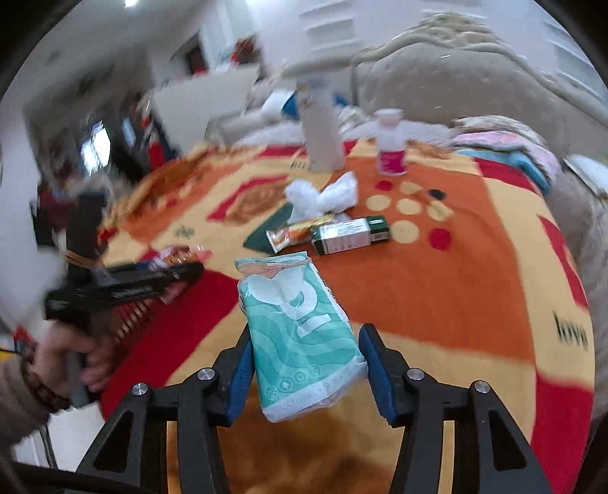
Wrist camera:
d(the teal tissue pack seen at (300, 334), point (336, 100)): 1.776 m.
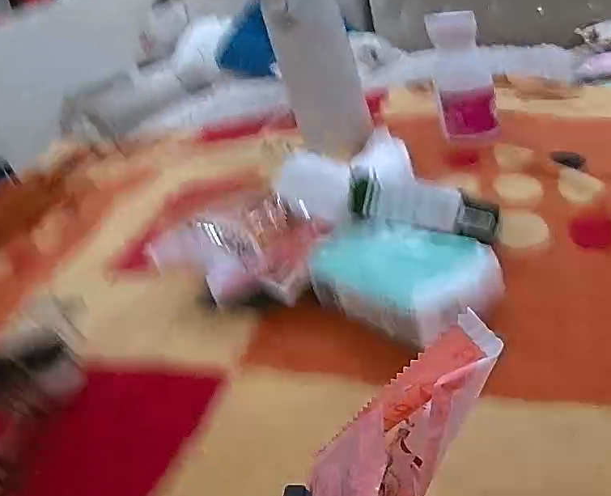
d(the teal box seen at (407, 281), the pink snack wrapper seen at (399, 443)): 0.118 m.
